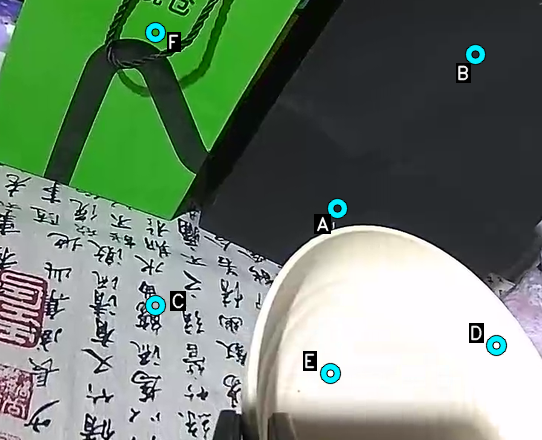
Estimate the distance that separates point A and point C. 0.178 meters.
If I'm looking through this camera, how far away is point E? 0.203 meters.
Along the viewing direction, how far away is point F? 0.370 meters.
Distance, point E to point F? 0.274 meters.
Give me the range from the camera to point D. 0.251 meters.
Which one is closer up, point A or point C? Point C.
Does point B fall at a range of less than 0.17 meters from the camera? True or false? False.
